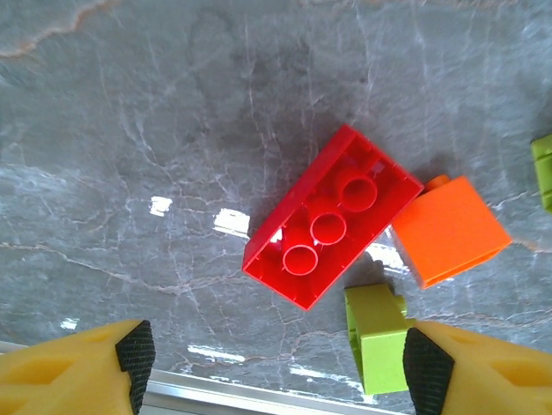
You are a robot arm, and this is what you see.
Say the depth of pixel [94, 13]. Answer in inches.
4.6 inches.
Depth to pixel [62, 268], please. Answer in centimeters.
15.3 centimeters.
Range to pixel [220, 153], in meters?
0.135 meters.
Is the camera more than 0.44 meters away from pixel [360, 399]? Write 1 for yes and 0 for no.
0
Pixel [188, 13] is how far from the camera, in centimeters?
11.8 centimeters.
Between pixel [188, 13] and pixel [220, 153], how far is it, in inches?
1.9 inches.
